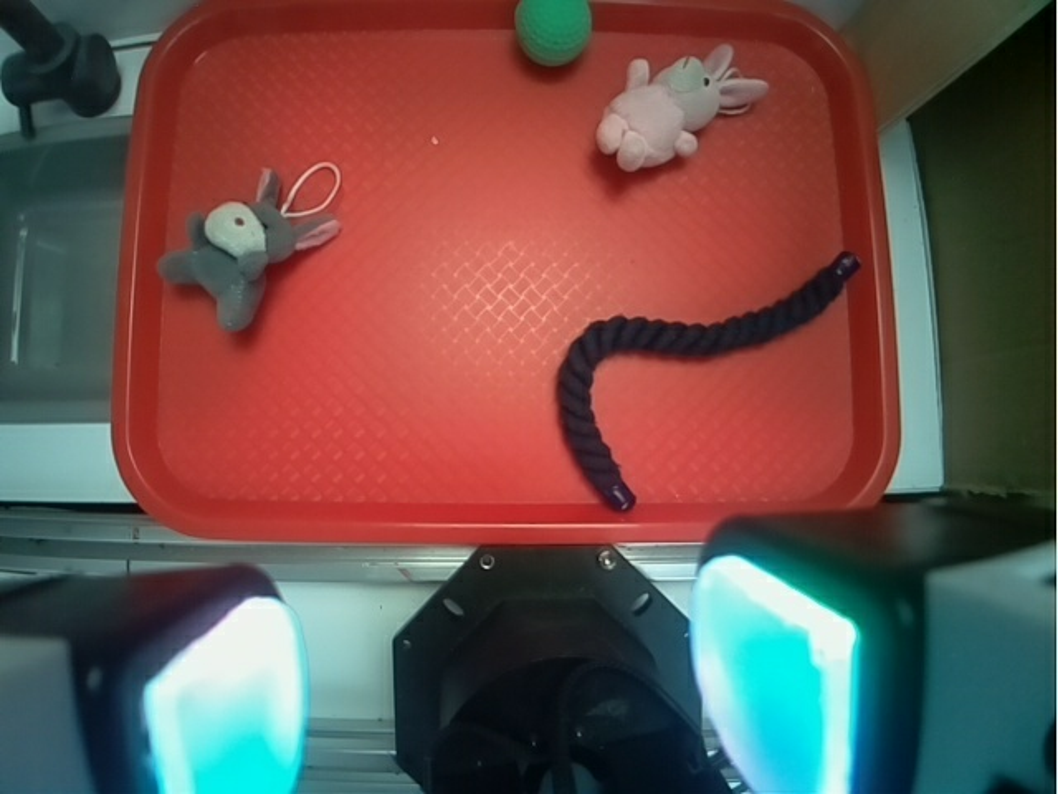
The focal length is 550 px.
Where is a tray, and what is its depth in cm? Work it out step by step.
Pixel: (415, 449)
Opposite edges: (121, 271), (888, 271)
Apparent span = 888 - 121 = 767 px
Actual span ≈ 40.9 cm
Depth = focal length · actual span / apparent span = 550 · 40.9 / 767 = 29.3 cm
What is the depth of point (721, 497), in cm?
28.7
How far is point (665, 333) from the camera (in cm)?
27.9
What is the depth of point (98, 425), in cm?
28.8
